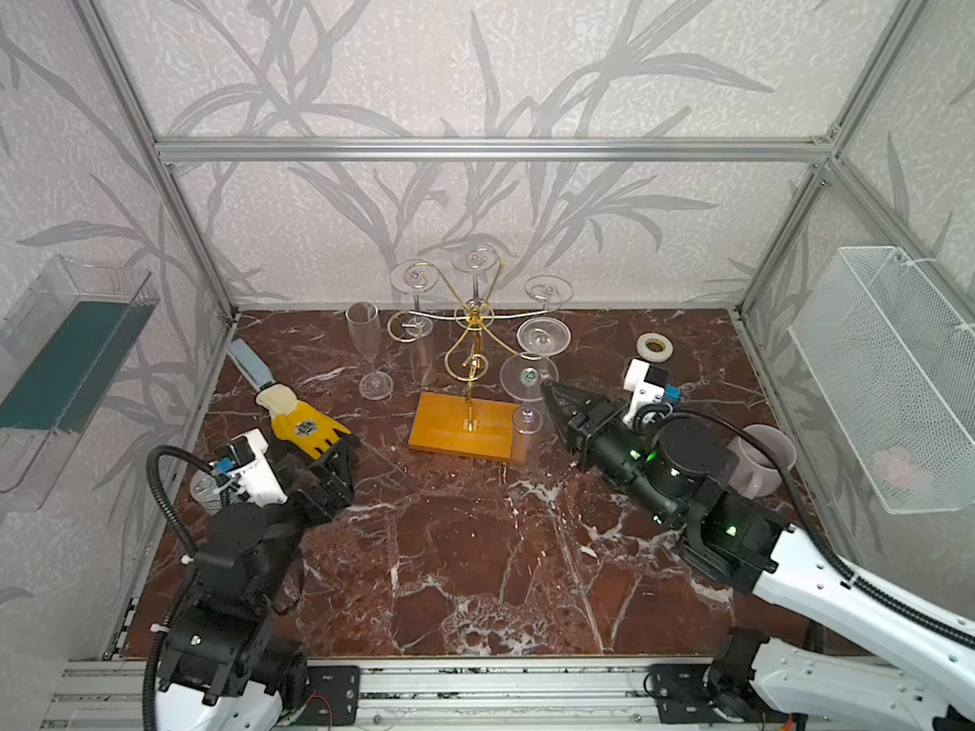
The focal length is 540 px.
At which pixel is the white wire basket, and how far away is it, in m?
(943, 427), 0.625 m
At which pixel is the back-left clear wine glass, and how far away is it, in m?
(415, 277), 0.801 m
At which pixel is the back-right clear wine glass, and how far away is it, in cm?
(551, 292), 80.2 cm
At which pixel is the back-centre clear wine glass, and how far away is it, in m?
(474, 258), 0.827 m
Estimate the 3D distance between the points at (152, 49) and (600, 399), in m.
0.864
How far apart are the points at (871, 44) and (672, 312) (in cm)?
57.5
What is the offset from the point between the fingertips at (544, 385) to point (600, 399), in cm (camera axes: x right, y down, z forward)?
5.6, 1.4, -4.8
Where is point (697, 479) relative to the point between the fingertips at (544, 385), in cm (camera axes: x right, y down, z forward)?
11.3, 7.6, -17.2
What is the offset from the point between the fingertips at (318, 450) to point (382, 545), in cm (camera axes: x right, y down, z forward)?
6.2, 18.4, 16.3
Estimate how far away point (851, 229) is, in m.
0.962
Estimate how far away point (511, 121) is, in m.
0.959
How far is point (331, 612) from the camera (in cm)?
82.7
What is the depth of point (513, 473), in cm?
97.7
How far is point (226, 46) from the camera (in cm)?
85.3
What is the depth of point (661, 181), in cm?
105.2
